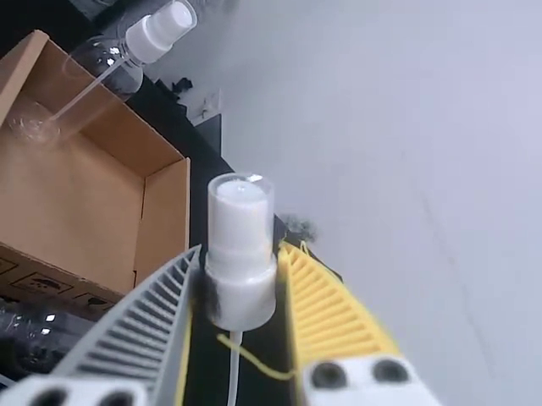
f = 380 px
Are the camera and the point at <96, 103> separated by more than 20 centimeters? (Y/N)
Y

